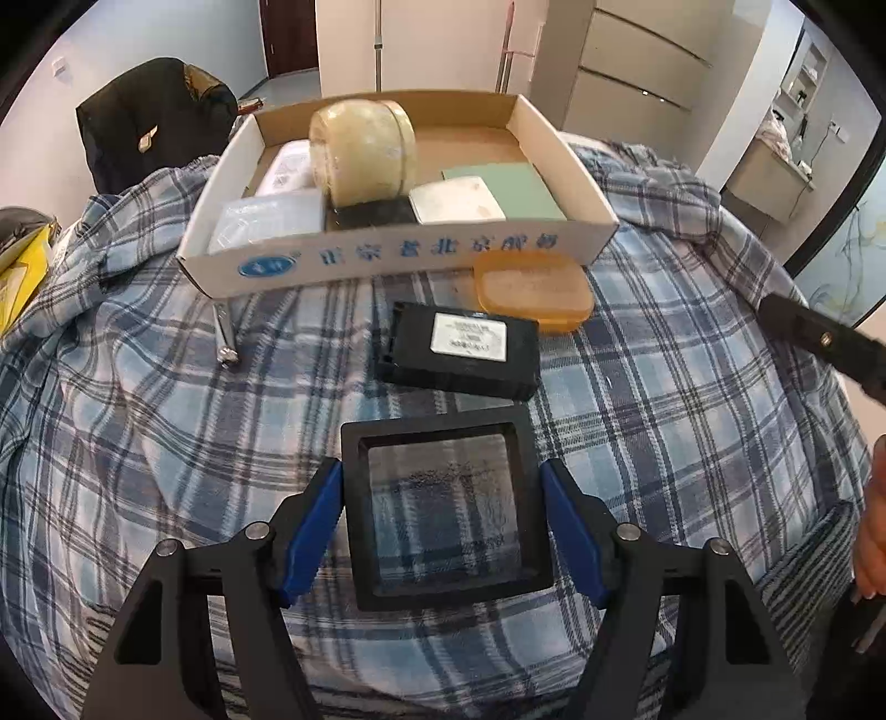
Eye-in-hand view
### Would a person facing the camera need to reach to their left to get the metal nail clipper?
No

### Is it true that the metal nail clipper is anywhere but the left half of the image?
No

